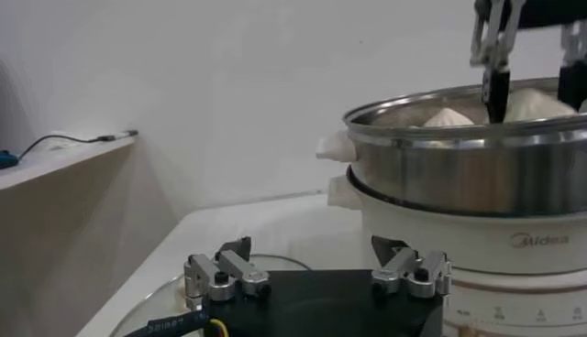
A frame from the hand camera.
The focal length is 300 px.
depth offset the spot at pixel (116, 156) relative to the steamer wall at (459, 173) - 52.6 cm
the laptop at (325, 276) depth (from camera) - not in view
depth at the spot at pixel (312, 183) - 74.8 cm
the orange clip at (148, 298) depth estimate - no orange clip in view
